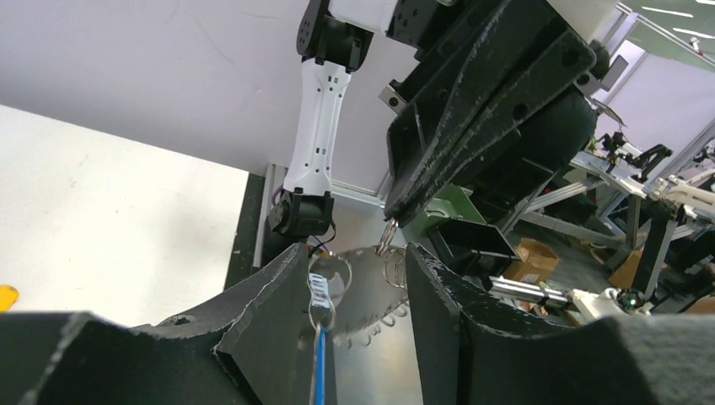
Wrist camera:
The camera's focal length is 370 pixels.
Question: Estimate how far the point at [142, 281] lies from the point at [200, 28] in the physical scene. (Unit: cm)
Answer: I get 49.7 cm.

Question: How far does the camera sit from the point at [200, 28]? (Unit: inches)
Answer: It's about 27.8 in away.

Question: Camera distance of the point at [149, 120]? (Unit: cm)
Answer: The depth is 78.2 cm.

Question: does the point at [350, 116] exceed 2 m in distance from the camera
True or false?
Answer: False

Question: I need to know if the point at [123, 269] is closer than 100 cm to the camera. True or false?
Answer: True

